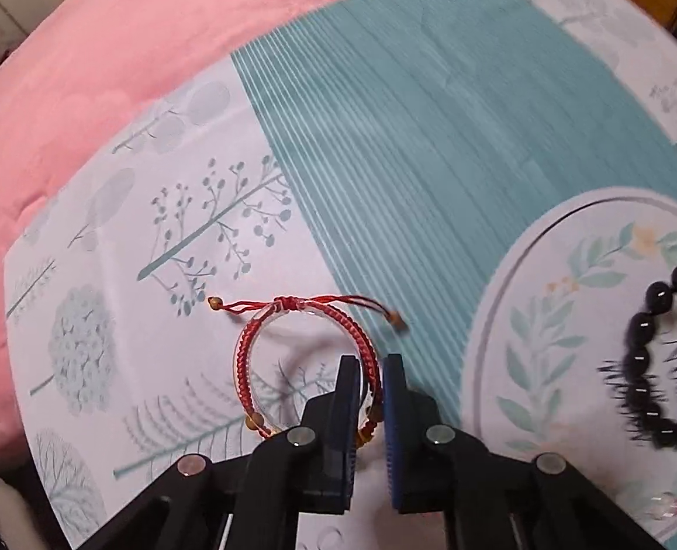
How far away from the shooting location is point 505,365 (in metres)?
0.141

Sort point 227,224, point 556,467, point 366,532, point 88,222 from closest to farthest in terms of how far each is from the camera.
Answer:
point 556,467 → point 366,532 → point 227,224 → point 88,222

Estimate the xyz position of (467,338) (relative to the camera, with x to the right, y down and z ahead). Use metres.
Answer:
(0.056, 0.028, 0.148)

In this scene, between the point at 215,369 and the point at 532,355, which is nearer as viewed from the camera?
the point at 532,355

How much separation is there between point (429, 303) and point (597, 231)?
0.096 m

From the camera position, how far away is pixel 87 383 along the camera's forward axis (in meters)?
0.185

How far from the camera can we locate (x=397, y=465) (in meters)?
0.074

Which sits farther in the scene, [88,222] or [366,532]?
[88,222]

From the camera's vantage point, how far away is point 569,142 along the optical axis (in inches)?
6.28

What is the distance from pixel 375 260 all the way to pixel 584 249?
4.11 inches

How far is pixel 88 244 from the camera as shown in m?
0.212

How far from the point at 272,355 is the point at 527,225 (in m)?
0.136

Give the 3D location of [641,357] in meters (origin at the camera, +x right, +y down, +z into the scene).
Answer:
(0.142, 0.041, 0.122)

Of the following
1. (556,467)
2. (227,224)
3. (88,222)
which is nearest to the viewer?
(556,467)

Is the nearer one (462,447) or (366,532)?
(462,447)

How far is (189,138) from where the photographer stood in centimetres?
21.3

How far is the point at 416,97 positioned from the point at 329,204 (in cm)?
8.2

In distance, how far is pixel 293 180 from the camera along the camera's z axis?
7.31 inches

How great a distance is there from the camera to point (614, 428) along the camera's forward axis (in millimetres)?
120

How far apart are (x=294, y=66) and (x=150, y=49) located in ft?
1.548

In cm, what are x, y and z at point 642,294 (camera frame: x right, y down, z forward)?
(15.1, 1.1, 13.2)

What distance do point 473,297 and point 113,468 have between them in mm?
230

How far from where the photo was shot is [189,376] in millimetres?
171
